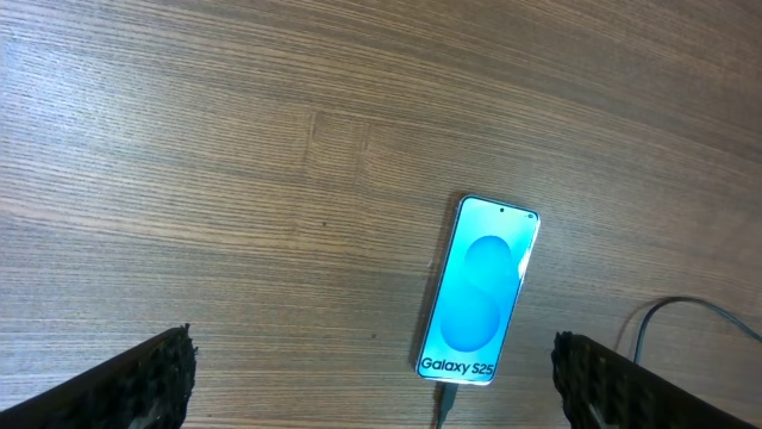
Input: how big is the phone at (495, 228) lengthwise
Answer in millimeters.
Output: Maybe 147 millimeters.
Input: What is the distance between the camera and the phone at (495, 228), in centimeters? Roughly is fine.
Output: Close to 29 centimeters.
